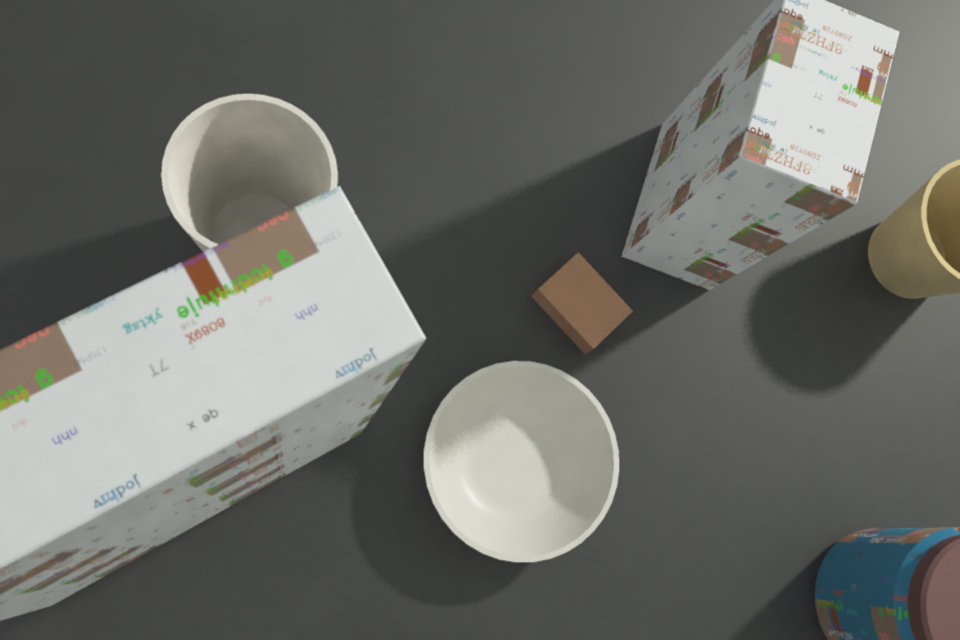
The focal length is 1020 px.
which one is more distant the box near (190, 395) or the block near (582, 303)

It would be the block.

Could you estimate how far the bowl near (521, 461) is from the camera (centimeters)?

59.1 centimeters, roughly.

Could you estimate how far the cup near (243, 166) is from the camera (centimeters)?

The camera is 55.9 centimeters from the cup near (243, 166).

